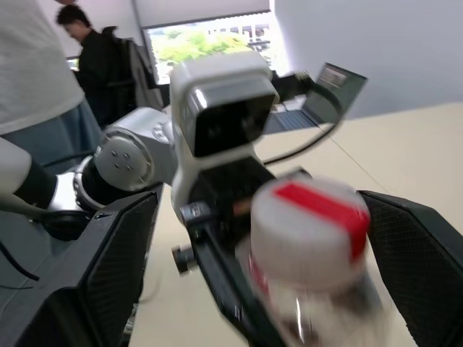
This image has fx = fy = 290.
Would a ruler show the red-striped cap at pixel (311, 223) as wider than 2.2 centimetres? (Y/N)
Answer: Y
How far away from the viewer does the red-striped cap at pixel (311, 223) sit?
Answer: approximately 3.5 inches
